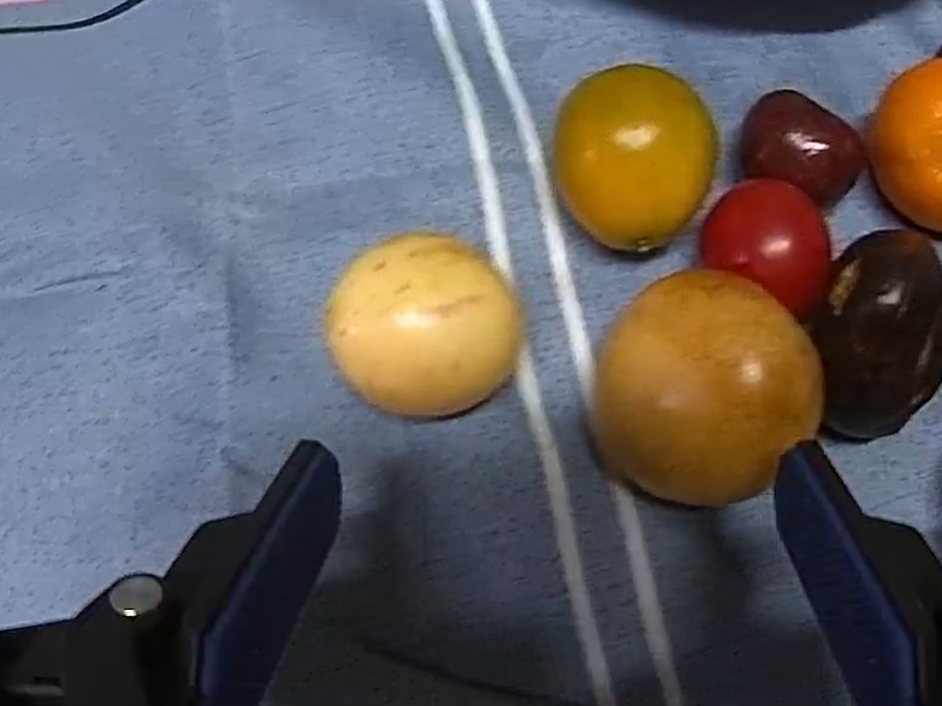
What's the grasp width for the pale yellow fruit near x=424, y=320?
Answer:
~1.4in
